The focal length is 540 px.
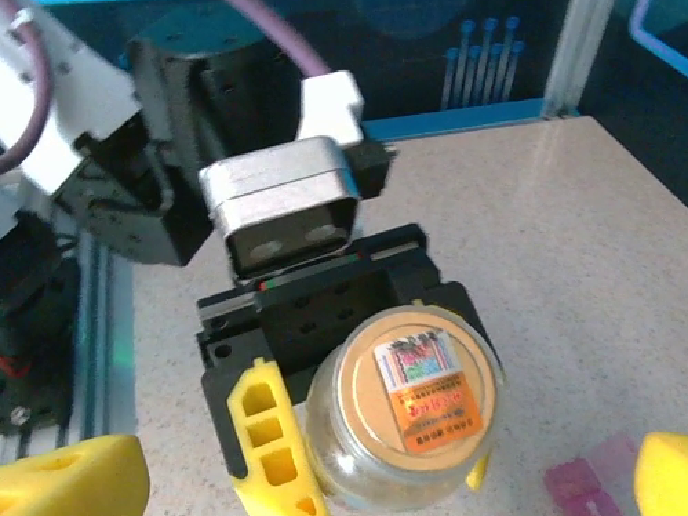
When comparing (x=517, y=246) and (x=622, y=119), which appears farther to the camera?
(x=622, y=119)

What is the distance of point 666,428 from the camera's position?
474 millimetres

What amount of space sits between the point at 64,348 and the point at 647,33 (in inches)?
31.85

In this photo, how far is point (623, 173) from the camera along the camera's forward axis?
74.5cm

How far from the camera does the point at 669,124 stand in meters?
0.703

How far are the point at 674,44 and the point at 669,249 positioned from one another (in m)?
0.272

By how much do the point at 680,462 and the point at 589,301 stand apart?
21.60 inches

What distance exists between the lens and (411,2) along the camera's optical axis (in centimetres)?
72.6

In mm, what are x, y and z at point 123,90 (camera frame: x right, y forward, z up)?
(-117, 295, 89)

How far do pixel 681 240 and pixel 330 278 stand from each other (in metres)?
0.613

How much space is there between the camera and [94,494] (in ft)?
0.268

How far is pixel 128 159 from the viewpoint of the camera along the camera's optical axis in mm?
285

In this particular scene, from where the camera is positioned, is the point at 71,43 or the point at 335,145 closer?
the point at 335,145

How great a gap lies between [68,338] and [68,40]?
0.331m

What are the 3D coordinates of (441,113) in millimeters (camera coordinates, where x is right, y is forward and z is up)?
(158, 861, 232)

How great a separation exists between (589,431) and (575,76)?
613 millimetres

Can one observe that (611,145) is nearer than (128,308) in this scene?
No

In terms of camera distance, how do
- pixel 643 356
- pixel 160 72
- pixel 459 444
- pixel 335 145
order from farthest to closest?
pixel 643 356 > pixel 160 72 > pixel 335 145 > pixel 459 444

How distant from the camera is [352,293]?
215 mm

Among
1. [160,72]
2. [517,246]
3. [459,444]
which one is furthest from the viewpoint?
[517,246]

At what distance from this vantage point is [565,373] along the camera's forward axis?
0.515 metres

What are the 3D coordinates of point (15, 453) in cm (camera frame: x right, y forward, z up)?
(-27.1, 46.2, -16.2)

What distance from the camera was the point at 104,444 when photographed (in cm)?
8.8
